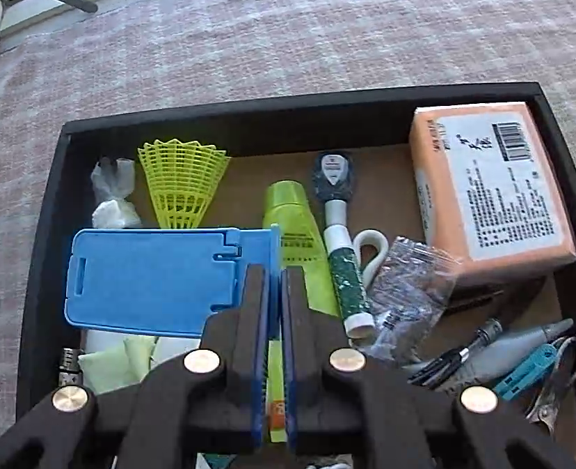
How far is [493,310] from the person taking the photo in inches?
9.43

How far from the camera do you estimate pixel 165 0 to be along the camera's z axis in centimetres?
38.5

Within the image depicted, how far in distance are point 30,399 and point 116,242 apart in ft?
0.478

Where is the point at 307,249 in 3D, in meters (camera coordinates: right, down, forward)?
(0.011, 0.008, 0.243)

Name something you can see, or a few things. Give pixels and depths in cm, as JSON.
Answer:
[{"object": "blue stand", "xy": [163, 283], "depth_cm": 13.5}]

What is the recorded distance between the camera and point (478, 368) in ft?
0.727

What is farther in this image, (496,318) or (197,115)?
(197,115)

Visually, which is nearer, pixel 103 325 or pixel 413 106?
pixel 103 325

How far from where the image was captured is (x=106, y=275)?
13.8 cm

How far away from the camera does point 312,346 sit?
0.089 metres

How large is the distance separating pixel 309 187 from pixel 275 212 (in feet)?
0.147

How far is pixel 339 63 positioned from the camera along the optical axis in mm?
331

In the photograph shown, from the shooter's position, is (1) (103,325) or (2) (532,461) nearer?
(2) (532,461)

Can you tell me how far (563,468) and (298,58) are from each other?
342 mm

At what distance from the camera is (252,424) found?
72 mm

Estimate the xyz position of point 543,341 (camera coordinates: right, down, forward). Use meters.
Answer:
(0.151, 0.070, 0.219)

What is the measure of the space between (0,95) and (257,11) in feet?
0.920

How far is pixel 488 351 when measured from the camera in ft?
0.737
